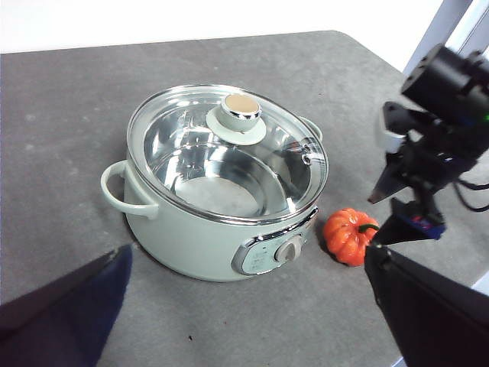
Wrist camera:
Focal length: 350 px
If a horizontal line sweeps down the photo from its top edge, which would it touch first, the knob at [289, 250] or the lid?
The lid.
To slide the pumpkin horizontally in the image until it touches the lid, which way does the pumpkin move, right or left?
Left.
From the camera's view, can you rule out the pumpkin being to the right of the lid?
No.
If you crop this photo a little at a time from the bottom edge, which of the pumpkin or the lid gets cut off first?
The pumpkin.
